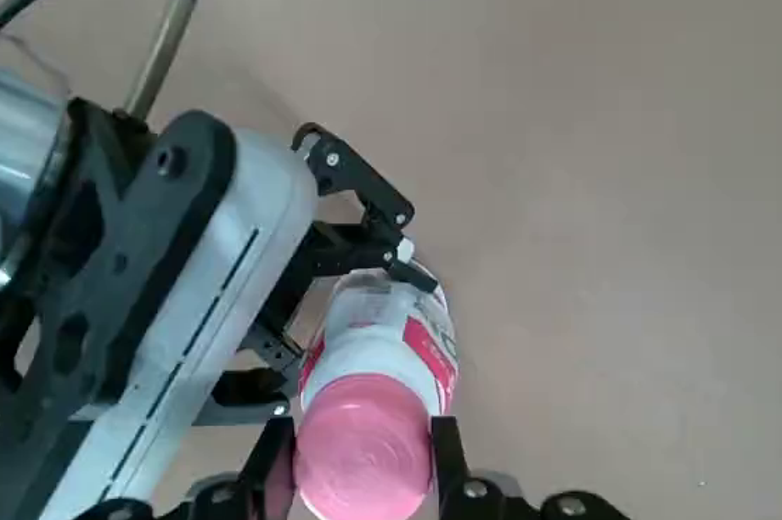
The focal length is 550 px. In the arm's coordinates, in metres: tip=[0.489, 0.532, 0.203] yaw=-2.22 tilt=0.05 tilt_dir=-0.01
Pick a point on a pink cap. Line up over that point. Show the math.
Pink cap: pixel (360, 450)
Going straight down, the gripper lands at: (365, 439)
Offset right in the picture ≈ 0.000 m
Offset up in the picture ≈ 0.002 m
Picture right, in the arm's axes = (cos(yaw), sin(yaw)) = (cos(-2.22), sin(-2.22)) = (-0.605, -0.797)
Picture up, in the arm's axes = (-sin(yaw), cos(yaw)) = (0.797, -0.605)
Move = offset right * picture right + offset up * picture up = 0.000 * (-0.605, -0.797) + 0.002 * (0.797, -0.605) = (0.002, -0.001) m
Goal = tip + move = (0.489, 0.532) + (0.002, -0.001) = (0.491, 0.531) m
Length of the move = sqrt(0.002^2 + (-0.001)^2) = 0.002 m
Already lined up (within 0.02 m)? 0.002 < 0.02, so yes
